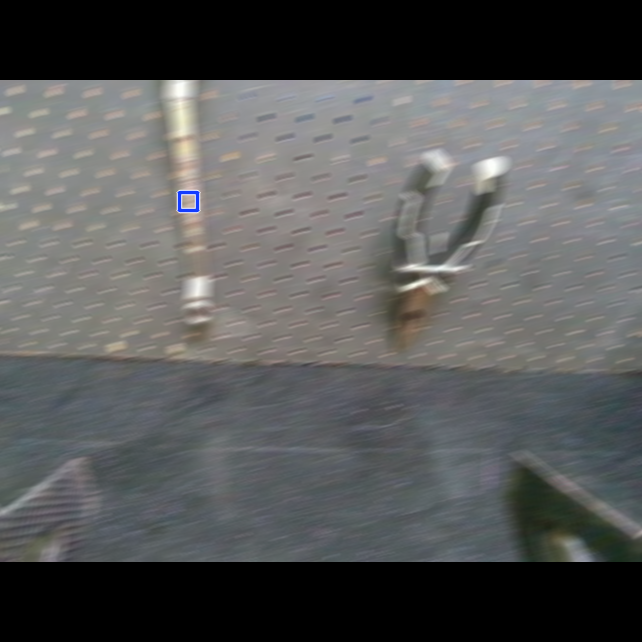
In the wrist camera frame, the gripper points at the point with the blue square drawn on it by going up.
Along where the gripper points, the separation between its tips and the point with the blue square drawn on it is 23.4 centimetres.
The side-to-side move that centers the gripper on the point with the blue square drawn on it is 8.5 centimetres left.
